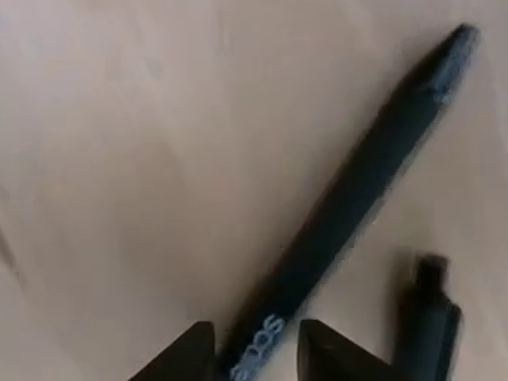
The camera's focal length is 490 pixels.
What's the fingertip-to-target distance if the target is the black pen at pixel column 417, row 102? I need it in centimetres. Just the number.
5.9
